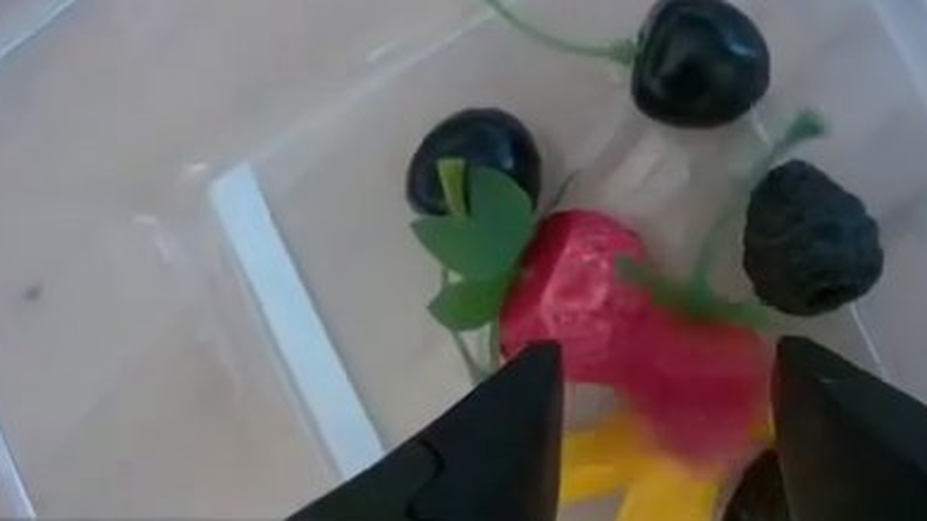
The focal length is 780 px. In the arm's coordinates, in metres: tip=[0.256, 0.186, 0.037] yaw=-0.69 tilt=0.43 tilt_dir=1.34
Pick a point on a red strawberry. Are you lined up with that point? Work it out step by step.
Red strawberry: pixel (572, 307)
Where the gripper would land: (673, 358)
Gap right in the image ≈ -0.018 m
Gap up in the image ≈ 0.009 m
Image right, in the arm's axes = (cos(yaw), sin(yaw)) = (cos(-0.69), sin(-0.69)) = (0.771, -0.637)
Image up, in the arm's axes = (-sin(yaw), cos(yaw)) = (0.637, 0.771)
Move = gap right × image right + gap up × image up = -0.018 × (0.771, -0.637) + 0.009 × (0.637, 0.771) = (-0.008, 0.018) m
New position = tip + move = (0.256, 0.186) + (-0.008, 0.018) = (0.248, 0.204) m
Length of the move = √((-0.008)² + 0.018²) = 0.01970 m
Lined up (within 0.02 m)? 0.01970 < 0.02, so yes
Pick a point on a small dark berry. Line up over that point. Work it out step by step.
Small dark berry: pixel (811, 252)
Where the gripper would land: (673, 358)
Gap right in the image ≈ 0.023 m
Gap up in the image ≈ 0.019 m
Image right, in the arm's axes = (cos(yaw), sin(yaw)) = (cos(-0.69), sin(-0.69)) = (0.771, -0.637)
Image up, in the arm's axes = (-sin(yaw), cos(yaw)) = (0.637, 0.771)
Move = gap right × image right + gap up × image up = 0.023 × (0.771, -0.637) + 0.019 × (0.637, 0.771) = (0.030, 0.000) m
New position = tip + move = (0.256, 0.186) + (0.030, 0.000) = (0.286, 0.186) m
Length of the move = √(0.030² + 0.000²) = 0.030 m
Lined up before the move (within 0.02 m)? 0.030 ≥ 0.02, so no
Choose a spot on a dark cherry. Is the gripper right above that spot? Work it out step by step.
Dark cherry: pixel (483, 135)
Where the gripper would land: (673, 358)
Gap right in the image ≈ -0.035 m
Gap up in the image ≈ 0.041 m
Image right, in the arm's axes = (cos(yaw), sin(yaw)) = (cos(-0.69), sin(-0.69)) = (0.771, -0.637)
Image up, in the arm's axes = (-sin(yaw), cos(yaw)) = (0.637, 0.771)
Move = gap right × image right + gap up × image up = -0.035 × (0.771, -0.637) + 0.041 × (0.637, 0.771) = (-0.001, 0.054) m
New position = tip + move = (0.256, 0.186) + (-0.001, 0.054) = (0.255, 0.240) m
Length of the move = √((-0.001)² + 0.054²) = 0.054 m
Lined up (within 0.02 m)? 0.054 ≥ 0.02, so no
